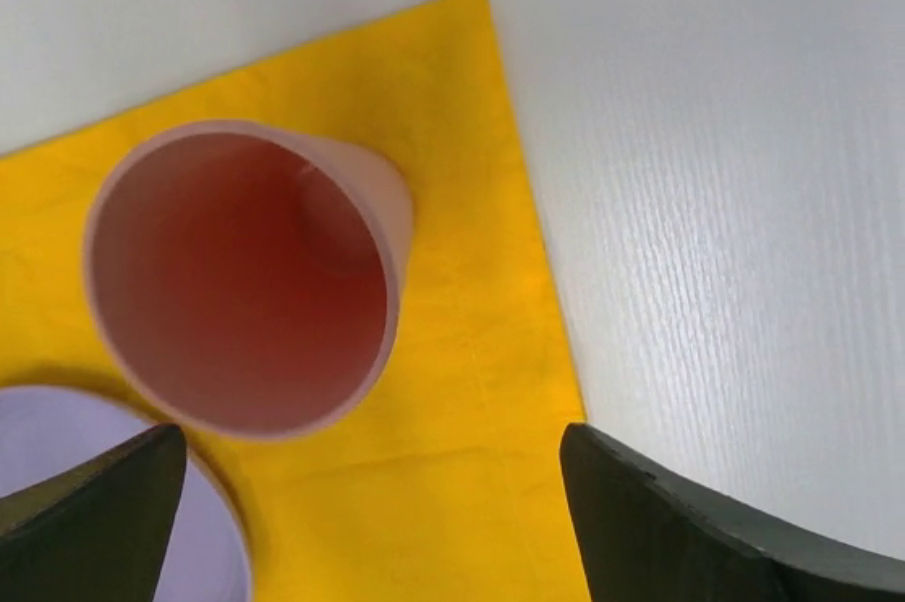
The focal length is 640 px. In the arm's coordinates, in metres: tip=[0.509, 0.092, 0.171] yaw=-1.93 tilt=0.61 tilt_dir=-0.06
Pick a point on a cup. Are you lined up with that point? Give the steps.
Cup: at (248, 243)
Where the gripper would land if it went straight down: (438, 299)
Error right in the picture ≈ -0.070 m
Error up in the picture ≈ 0.029 m
Picture right, in the arm's axes = (cos(yaw), sin(yaw)) = (cos(-1.93), sin(-1.93)) = (-0.352, -0.936)
Picture up, in the arm's axes = (-sin(yaw), cos(yaw)) = (0.936, -0.352)
Move = error right * picture right + error up * picture up = -0.070 * (-0.352, -0.936) + 0.029 * (0.936, -0.352) = (0.052, 0.055) m
Target = tip + move = (0.509, 0.092) + (0.052, 0.055) = (0.561, 0.147) m
Distance to move = sqrt(0.052^2 + 0.055^2) = 0.076 m
Lined up (within 0.02 m)? 0.076 >= 0.02, so no
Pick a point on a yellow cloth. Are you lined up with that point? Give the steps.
Yellow cloth: at (424, 593)
Where the gripper would land if it went straight down: (438, 299)
Error right in the picture ≈ -0.002 m
Error up in the picture ≈ -0.166 m
Picture right, in the arm's axes = (cos(yaw), sin(yaw)) = (cos(-1.93), sin(-1.93)) = (-0.352, -0.936)
Picture up, in the arm's axes = (-sin(yaw), cos(yaw)) = (0.936, -0.352)
Move = error right * picture right + error up * picture up = -0.002 * (-0.352, -0.936) + (-0.166) * (0.936, -0.352) = (-0.155, 0.060) m
Target = tip + move = (0.509, 0.092) + (-0.155, 0.060) = (0.354, 0.152) m
Distance to move = sqrt((-0.155)^2 + 0.060^2) = 0.166 m
Lined up (within 0.02 m)? 0.166 >= 0.02, so no
